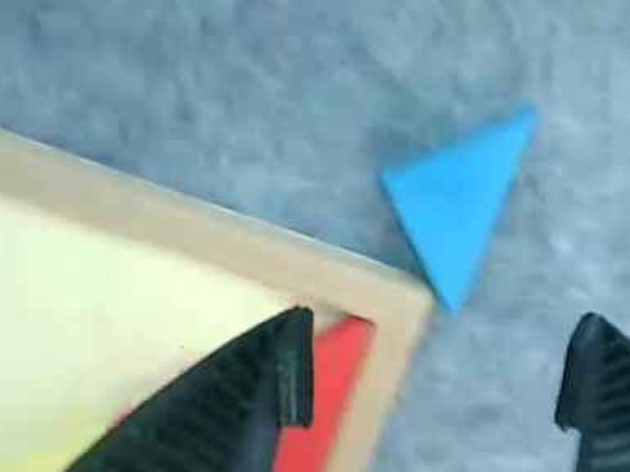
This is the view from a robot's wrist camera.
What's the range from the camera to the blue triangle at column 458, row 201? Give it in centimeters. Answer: 15.1 centimeters
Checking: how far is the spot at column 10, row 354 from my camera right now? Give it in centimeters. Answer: 17.8 centimeters
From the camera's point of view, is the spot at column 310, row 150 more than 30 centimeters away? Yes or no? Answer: No
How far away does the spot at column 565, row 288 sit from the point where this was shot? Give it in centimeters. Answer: 16.2 centimeters
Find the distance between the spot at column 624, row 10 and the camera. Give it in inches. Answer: 5.6 inches
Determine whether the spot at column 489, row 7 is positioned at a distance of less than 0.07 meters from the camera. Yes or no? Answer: No
